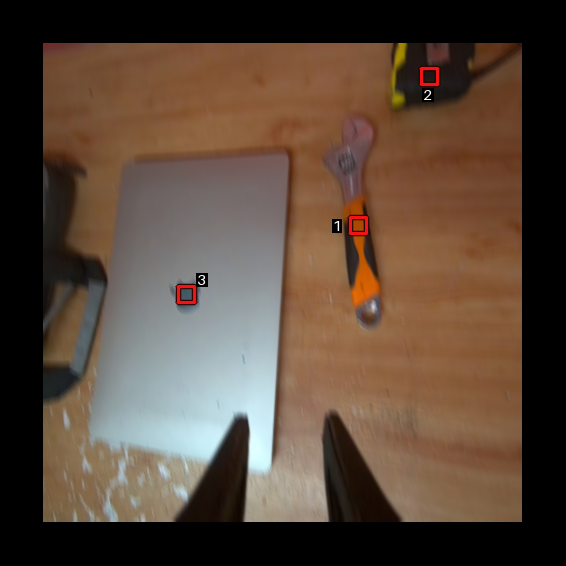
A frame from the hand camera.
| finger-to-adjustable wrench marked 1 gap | 8 inches. |
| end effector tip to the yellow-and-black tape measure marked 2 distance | 12 inches. |
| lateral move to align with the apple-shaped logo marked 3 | Left 5 inches. |
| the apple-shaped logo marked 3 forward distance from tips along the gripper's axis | 8 inches. |
